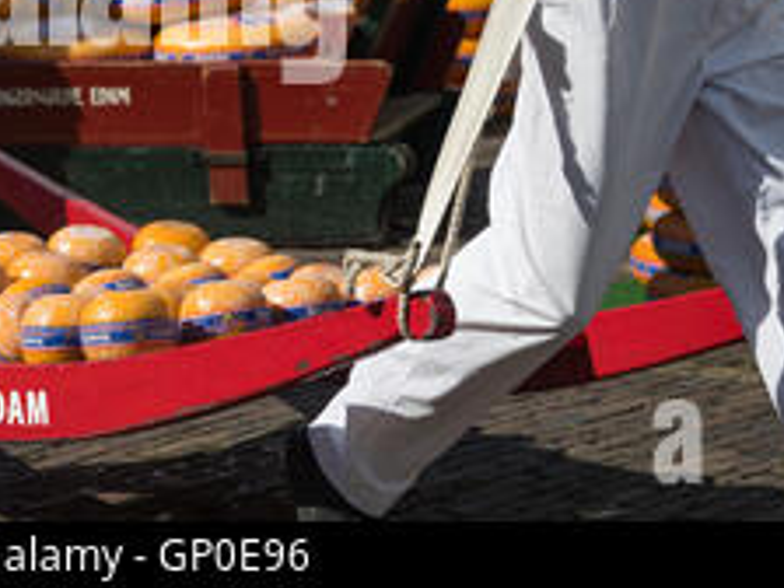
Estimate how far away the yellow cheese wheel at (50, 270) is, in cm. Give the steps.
Endpoints: (6, 267), (86, 270)
Actual size ≈ 15.2 cm
Size in pixels = √((86 - 6)² + (270 - 267)²) = 80 px
Focal length ≈ 2660 px
Distance = focal length · actual size / size in pixels = 2660 · 15.2 / 80 = 505.4 cm
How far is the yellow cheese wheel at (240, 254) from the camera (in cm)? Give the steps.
Endpoints: (199, 257), (272, 252)
Actual size ≈ 14.3 cm
Size in pixels = √((272 - 199)² + (257 - 252)²) = 73 px
Distance = focal length · actual size / size in pixels = 2660 · 14.3 / 73 = 521.1 cm
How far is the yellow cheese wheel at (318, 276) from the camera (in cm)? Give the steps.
Endpoints: (294, 278), (347, 278)
Actual size ≈ 9.5 cm
Size in pixels = 347 - 294 = 53 px
Distance = focal length · actual size / size in pixels = 2660 · 9.5 / 53 = 476.8 cm
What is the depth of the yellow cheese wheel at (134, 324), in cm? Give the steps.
Endpoints: (78, 327), (178, 327)
Actual size ≈ 17.3 cm
Size in pixels = 178 - 78 = 100 px
Distance = focal length · actual size / size in pixels = 2660 · 17.3 / 100 = 460.2 cm
